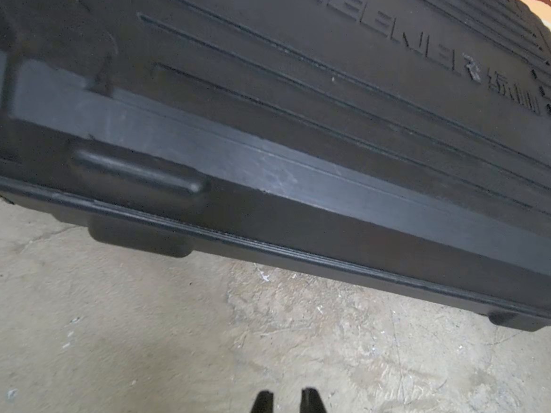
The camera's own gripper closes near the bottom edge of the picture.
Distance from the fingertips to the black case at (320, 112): 0.098 m.
